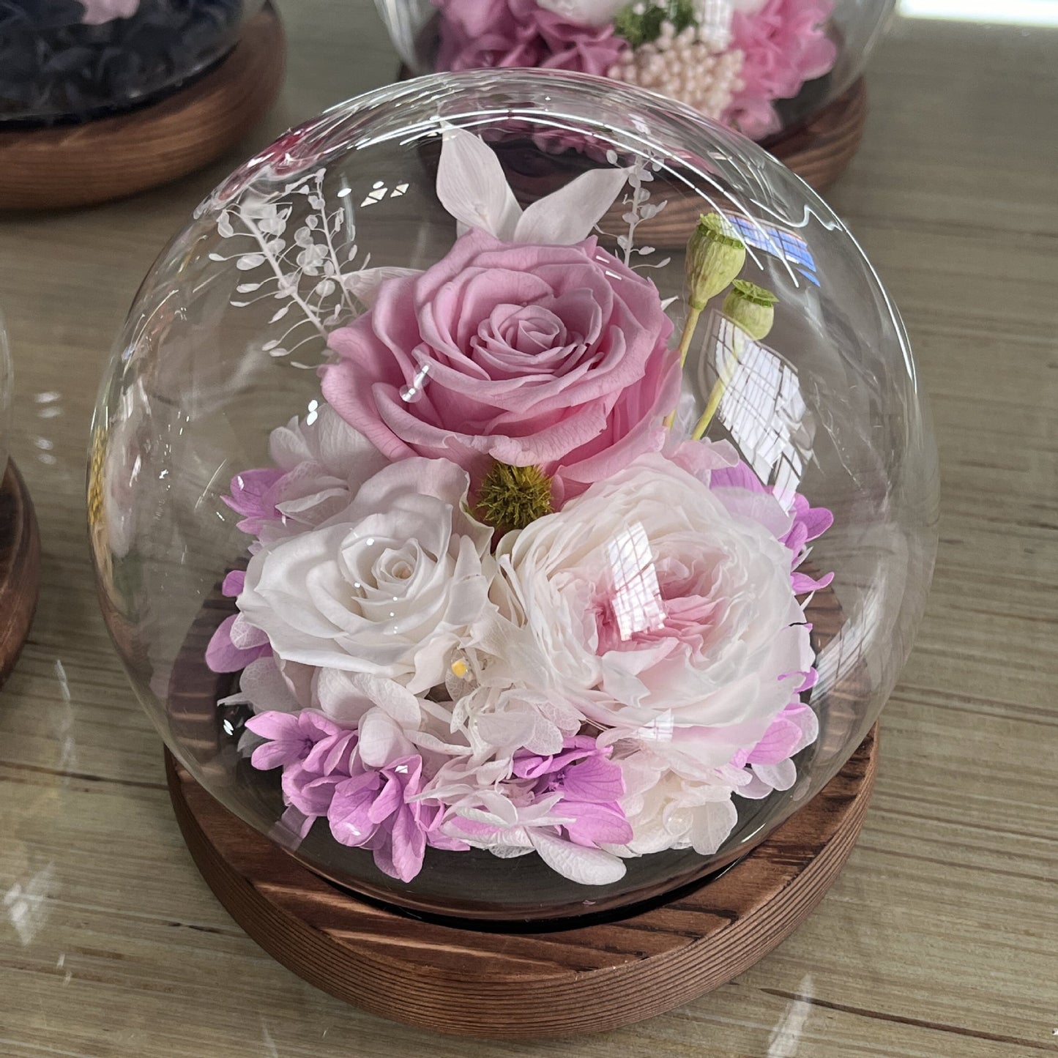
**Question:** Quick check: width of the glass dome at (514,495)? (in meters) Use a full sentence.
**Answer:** To fit around the glass dome at (514,495), the fingers should spread 0.15 m.

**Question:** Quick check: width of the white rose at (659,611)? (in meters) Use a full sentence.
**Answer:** To fit around the white rose at (659,611), the fingers should spread 0.05 m.

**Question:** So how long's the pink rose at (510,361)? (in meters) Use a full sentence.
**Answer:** Measured along its longest side, the pink rose at (510,361) is about 0.06 m.

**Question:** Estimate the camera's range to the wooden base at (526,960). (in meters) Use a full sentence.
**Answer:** Along the camera's viewing axis, the wooden base at (526,960) is 0.34 m out.

